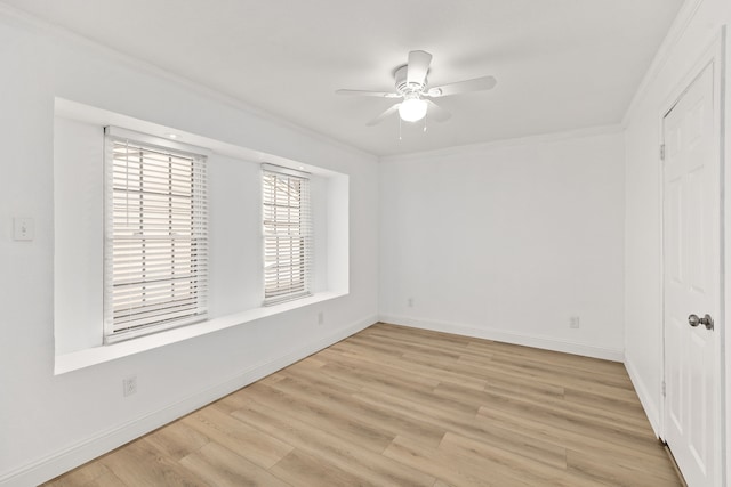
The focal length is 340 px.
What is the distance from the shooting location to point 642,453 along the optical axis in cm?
210

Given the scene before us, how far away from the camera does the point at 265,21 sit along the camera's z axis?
1.85 m

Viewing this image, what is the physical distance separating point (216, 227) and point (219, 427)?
1694mm

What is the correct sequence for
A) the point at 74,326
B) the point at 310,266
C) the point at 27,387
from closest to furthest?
the point at 27,387 → the point at 74,326 → the point at 310,266

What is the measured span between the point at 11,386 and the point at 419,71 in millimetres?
2880

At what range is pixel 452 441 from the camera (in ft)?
7.34

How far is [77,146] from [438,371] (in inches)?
138

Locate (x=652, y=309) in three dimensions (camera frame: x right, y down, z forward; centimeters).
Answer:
(210, 48, 246)

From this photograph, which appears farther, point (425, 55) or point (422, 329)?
point (422, 329)

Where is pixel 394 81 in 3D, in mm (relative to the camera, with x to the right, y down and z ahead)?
(220, -1224, 2531)

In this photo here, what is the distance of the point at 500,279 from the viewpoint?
14.1 ft

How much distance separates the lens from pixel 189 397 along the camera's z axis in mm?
2615

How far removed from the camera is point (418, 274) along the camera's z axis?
490 cm

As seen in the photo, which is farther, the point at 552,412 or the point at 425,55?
the point at 552,412

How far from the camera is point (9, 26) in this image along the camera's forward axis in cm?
177

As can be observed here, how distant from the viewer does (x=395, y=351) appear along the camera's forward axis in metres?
3.93

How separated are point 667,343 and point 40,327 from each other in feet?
12.4

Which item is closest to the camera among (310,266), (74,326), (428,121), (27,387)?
(27,387)

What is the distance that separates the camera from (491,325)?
435 centimetres

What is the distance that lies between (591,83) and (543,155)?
143cm

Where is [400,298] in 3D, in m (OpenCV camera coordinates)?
(0.52, 0.83, 5.05)

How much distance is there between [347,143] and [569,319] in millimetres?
3410

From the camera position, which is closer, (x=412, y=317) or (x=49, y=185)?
(x=49, y=185)
